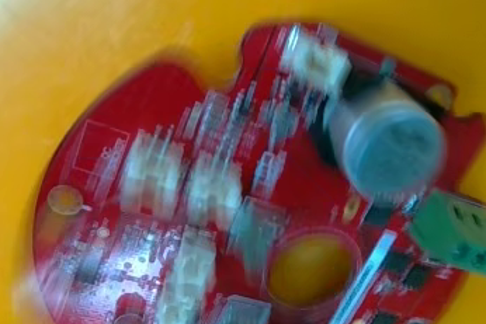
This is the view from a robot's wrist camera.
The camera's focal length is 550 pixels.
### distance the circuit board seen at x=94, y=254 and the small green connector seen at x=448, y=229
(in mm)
Around 70 mm.

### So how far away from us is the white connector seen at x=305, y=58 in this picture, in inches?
Around 3.9 in.

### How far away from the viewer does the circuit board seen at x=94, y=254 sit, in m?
About 0.109 m.

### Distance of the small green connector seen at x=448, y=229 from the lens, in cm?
Depth: 10.8 cm.

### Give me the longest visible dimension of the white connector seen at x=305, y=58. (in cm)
I'd guess 1.2 cm.

